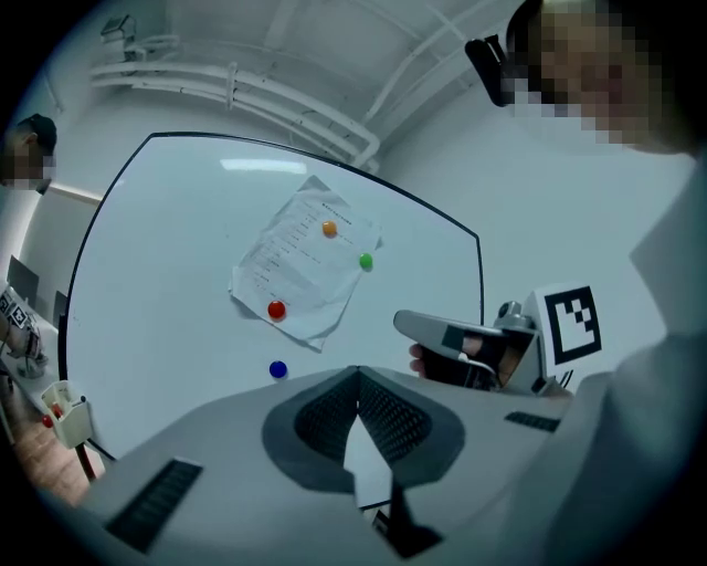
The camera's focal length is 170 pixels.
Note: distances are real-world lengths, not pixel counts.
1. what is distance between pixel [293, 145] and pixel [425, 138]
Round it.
127 cm
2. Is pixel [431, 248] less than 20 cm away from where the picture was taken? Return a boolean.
false
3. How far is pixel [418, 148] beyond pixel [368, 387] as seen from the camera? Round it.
121 cm
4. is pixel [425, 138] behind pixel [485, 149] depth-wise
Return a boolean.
true
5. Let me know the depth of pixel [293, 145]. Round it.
124 cm
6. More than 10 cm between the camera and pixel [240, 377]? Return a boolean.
true
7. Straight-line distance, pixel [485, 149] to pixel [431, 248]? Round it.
103 cm
